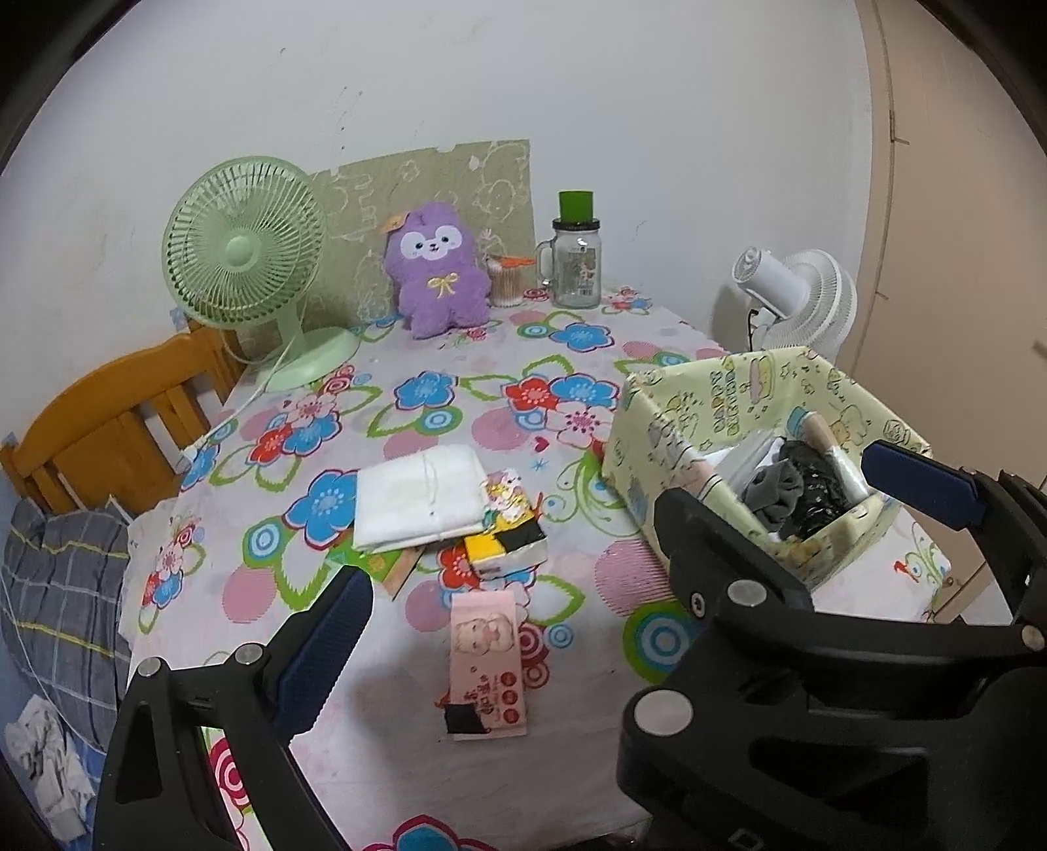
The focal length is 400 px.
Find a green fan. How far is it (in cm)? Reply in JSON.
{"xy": [245, 253], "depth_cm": 32.3}
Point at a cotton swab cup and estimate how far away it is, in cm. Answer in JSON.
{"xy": [504, 281], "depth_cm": 60.3}
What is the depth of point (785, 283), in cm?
63.6
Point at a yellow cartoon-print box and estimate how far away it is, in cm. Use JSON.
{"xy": [693, 405], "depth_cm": 27.3}
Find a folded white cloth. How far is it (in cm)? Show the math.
Location: (418, 497)
Edge pixels: (354, 512), (487, 483)
Apparent size = √((487 − 354)² + (512 − 483)²) = 136 px
Real size ≈ 9.2 cm
Distance from the camera = focal length × real size ÷ apparent size = 400 × 9.2 ÷ 136 = 27.1 cm
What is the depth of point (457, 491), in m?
0.257
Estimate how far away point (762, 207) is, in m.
0.699
